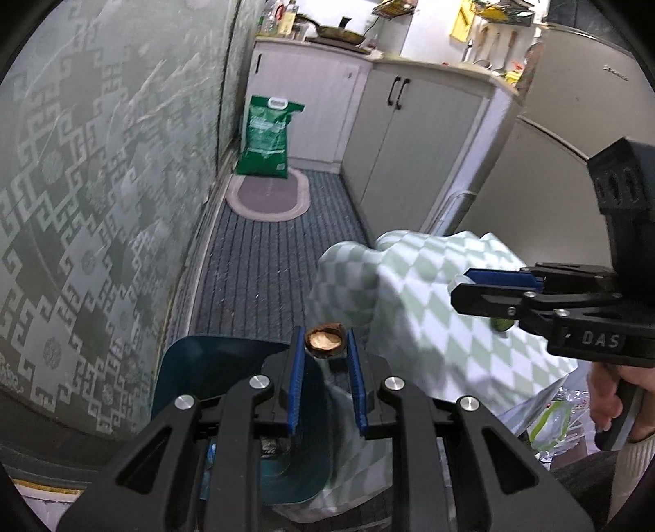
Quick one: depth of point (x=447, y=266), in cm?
24.8 cm.
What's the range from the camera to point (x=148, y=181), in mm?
301 mm.
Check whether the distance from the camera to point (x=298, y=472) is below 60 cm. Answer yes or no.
Yes.
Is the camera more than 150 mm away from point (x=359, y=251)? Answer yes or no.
Yes.
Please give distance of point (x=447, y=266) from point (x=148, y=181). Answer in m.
0.432 m.
